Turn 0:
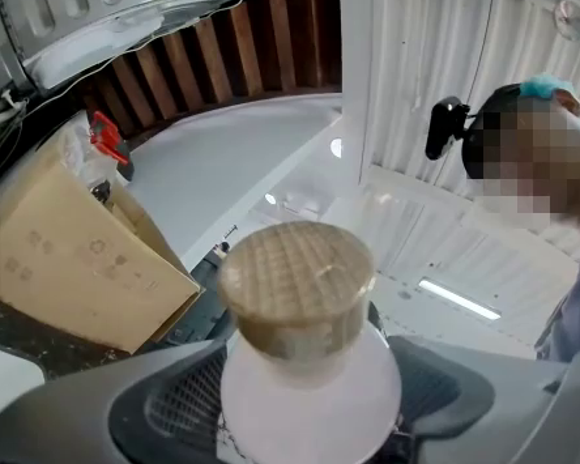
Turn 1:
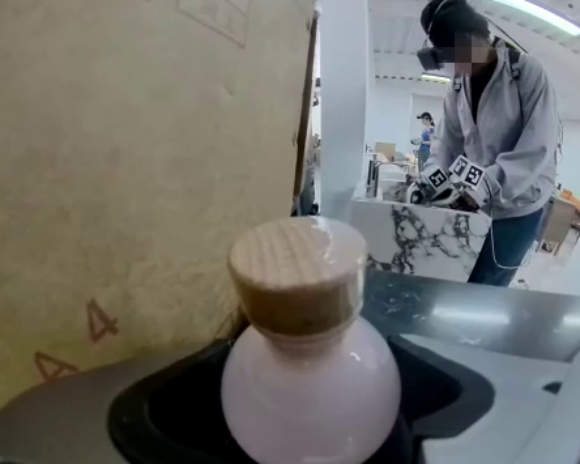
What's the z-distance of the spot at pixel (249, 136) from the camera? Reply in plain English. Estimated at 12.0 centimetres.
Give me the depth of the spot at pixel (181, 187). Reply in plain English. Approximately 7.9 centimetres.
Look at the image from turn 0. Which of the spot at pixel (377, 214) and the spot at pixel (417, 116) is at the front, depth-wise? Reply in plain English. Looks like the spot at pixel (417, 116).
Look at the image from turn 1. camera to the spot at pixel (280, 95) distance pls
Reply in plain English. The depth is 14.5 centimetres.
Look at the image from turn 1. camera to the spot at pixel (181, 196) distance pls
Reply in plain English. The depth is 8.1 centimetres.
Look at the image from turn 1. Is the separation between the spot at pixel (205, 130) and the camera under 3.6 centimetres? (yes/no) no
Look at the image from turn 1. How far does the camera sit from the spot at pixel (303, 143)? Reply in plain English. Maybe 24.8 centimetres.
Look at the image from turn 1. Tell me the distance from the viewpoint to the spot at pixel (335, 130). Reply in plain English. That's 102.6 centimetres.
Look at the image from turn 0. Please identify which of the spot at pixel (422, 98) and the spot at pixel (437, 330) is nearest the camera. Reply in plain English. The closer one is the spot at pixel (422, 98).
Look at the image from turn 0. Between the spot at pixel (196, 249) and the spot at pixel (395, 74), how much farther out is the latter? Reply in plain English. 30.5 centimetres, approximately.
